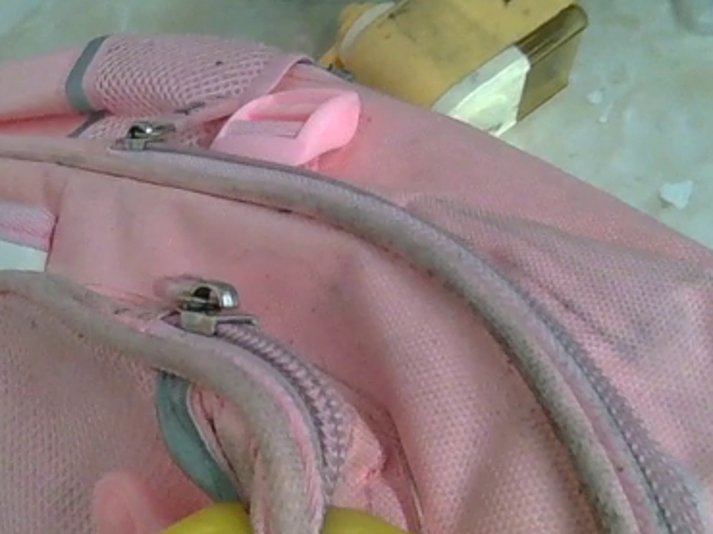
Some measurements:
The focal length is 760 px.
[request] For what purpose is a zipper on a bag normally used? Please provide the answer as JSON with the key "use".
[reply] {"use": "opening and closing a compartment"}
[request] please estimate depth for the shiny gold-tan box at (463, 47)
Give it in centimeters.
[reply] approx. 31.2 cm
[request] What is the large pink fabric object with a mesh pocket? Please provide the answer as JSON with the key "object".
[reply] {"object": "backpack"}
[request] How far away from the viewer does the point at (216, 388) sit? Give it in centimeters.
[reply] approx. 9.4 cm
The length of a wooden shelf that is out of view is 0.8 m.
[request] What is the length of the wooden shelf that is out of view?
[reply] The wooden shelf is 0.8 m long.
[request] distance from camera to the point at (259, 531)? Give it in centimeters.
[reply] approx. 8.3 cm
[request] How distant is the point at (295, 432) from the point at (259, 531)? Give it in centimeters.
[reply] approx. 1.1 cm
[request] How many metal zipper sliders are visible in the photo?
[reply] Two zipper sliders
